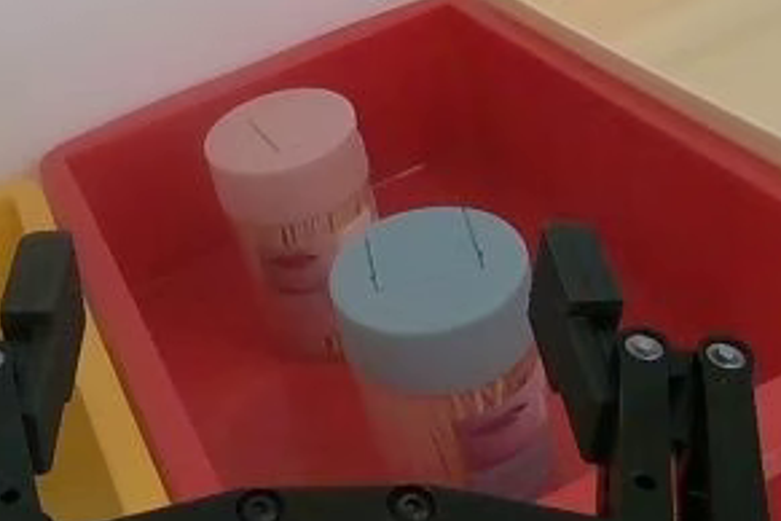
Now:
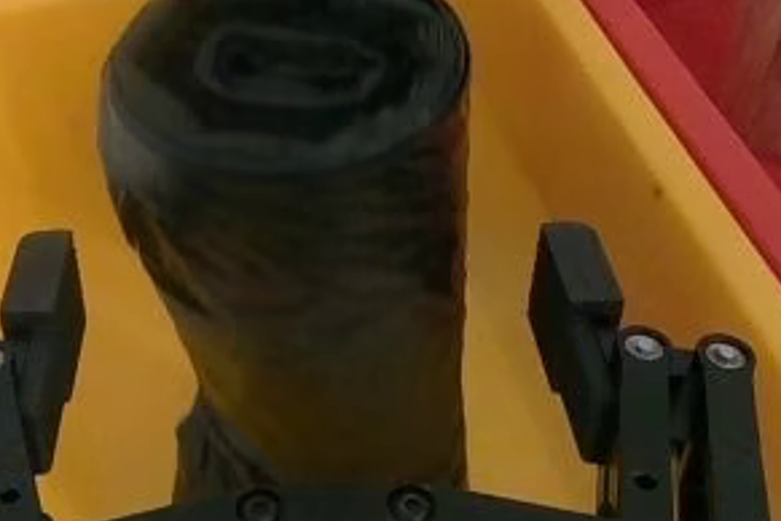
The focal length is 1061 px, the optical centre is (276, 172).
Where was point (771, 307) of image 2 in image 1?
[148, 496]
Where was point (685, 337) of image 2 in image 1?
out of view
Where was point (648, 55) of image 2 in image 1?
[106, 296]
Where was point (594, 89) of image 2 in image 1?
hidden
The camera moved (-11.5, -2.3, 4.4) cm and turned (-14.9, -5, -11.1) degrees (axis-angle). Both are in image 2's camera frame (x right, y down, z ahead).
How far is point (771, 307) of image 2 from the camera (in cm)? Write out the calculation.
In image 1: (148, 496)
Lens distortion: small
Corrected for the turn = (148, 496) rotated by (14.9, 5, 11.1) degrees = (213, 191)
Shift in x = 213 - 771 = -558 px
Pixels from centre = 213 - 276 = -63 px
Depth = (focal length * move right - pixels from centre * move ahead) / shift = (1061 * (-11.5) - (-63) * 4.4) / (-558) = (-12201.5 - (-277.2)) / (-558) = -11924.3 / (-558) = 21.4 cm
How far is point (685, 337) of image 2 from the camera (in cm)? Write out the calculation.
In image 1: out of view, so can't triangulate
Depth ~ 24.1 cm
